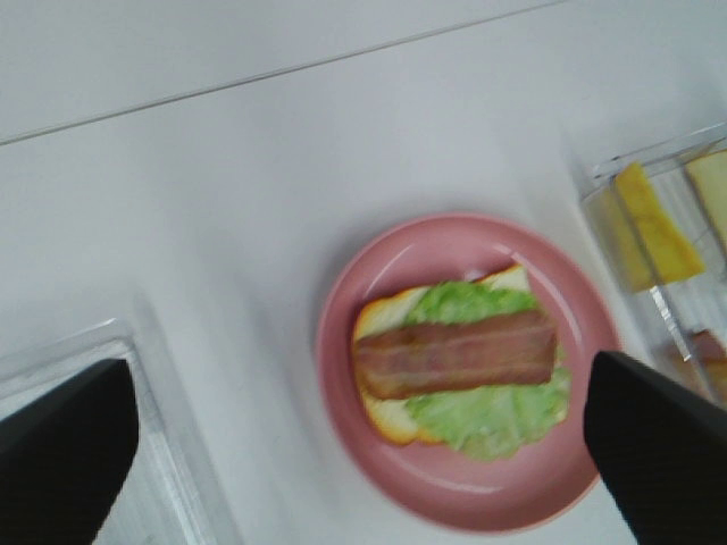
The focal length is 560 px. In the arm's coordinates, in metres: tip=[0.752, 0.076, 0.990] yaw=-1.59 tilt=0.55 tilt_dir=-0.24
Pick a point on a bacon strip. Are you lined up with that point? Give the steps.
Bacon strip: at (402, 362)
Spot straight below the gripper: (298, 360)
Offset right in the picture ≈ 0.064 m
Offset up in the picture ≈ 0.000 m
Picture right, in the arm's axes = (cos(yaw), sin(yaw)) = (cos(-1.59), sin(-1.59)) = (-0.019, -1.000)
Picture up, in the arm's axes = (-sin(yaw), cos(yaw)) = (1.000, -0.019)
Move = offset right · picture right + offset up · picture up = 0.064 · (-0.019, -1.000) + 0.000 · (1.000, -0.019) = (-0.001, -0.064) m
New position = tip + move = (0.752, 0.076) + (-0.001, -0.064) = (0.751, 0.012) m
Length of the move = √((-0.001)² + (-0.064)²) = 0.064 m
Lined up (within 0.02 m)? 0.064 ≥ 0.02, so no
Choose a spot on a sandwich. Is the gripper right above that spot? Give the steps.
Sandwich: at (458, 369)
Spot straight below the gripper: (298, 360)
Offset right in the picture ≈ 0.101 m
Offset up in the picture ≈ -0.004 m
Picture right, in the arm's axes = (cos(yaw), sin(yaw)) = (cos(-1.59), sin(-1.59)) = (-0.019, -1.000)
Picture up, in the arm's axes = (-sin(yaw), cos(yaw)) = (1.000, -0.019)
Move = offset right · picture right + offset up · picture up = 0.101 · (-0.019, -1.000) + (-0.004) · (1.000, -0.019) = (-0.006, -0.101) m
New position = tip + move = (0.752, 0.076) + (-0.006, -0.101) = (0.746, -0.025) m
Length of the move = √((-0.006)² + (-0.101)²) = 0.101 m
Lined up (within 0.02 m)? 0.101 ≥ 0.02, so no
